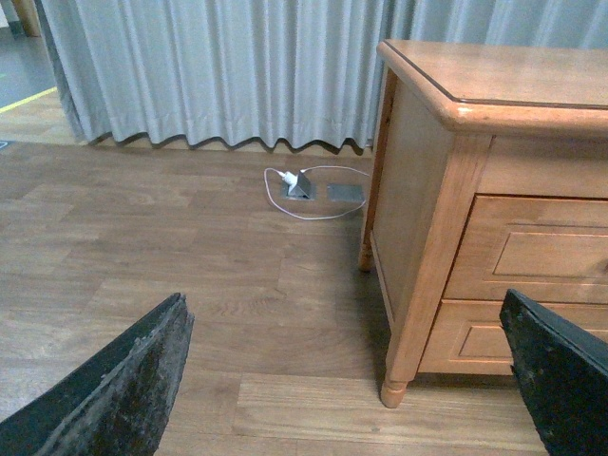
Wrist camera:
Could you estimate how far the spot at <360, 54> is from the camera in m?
1.3
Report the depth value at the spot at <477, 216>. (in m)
0.4
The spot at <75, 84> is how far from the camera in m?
1.4
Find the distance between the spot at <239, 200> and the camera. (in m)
1.2
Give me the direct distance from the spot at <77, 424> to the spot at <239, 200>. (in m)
1.2
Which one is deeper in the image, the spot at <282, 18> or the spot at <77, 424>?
spot at <282, 18>
